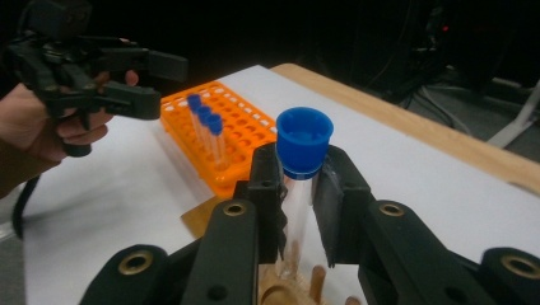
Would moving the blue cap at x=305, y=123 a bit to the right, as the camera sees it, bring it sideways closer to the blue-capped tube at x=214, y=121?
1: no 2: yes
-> 1
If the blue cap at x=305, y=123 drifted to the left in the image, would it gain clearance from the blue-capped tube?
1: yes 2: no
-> 2
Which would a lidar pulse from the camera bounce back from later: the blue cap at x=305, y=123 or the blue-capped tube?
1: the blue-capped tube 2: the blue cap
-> 1
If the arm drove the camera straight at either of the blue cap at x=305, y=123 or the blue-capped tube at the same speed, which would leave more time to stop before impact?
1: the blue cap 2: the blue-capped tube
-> 2
